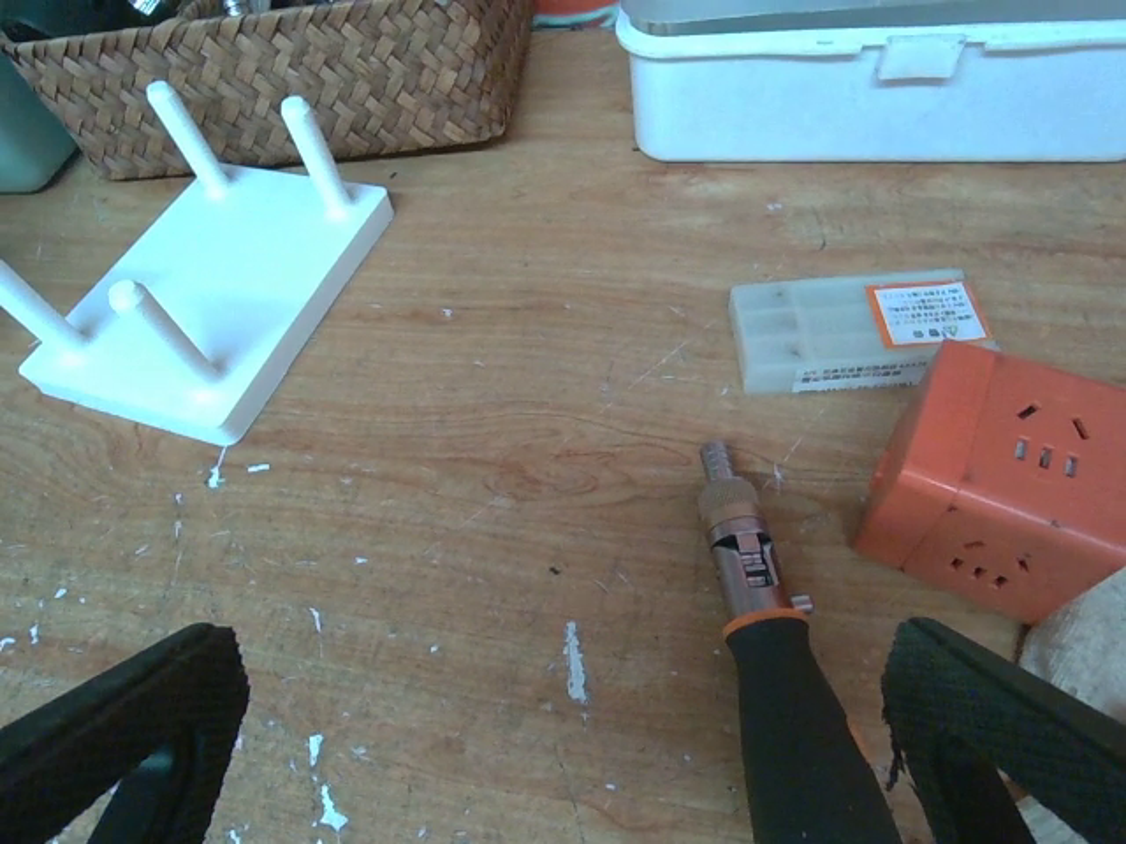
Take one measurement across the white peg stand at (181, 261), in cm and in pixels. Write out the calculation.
Actual span ~ 17.3 cm
Edges: (83, 405), (294, 96)
Span in the image = sqrt((294 - 83)**2 + (405 - 96)**2) = 374 px
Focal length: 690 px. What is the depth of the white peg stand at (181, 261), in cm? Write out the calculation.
Distance = focal length * actual span / span in the image = 690 * 17.3 / 374 = 31.9 cm
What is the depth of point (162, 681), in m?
0.078
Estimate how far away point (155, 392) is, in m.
0.301
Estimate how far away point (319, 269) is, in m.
0.334
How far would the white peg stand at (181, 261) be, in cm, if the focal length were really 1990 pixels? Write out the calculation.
Distance = focal length * actual span / span in the image = 1990 * 17.3 / 374 = 92.1 cm
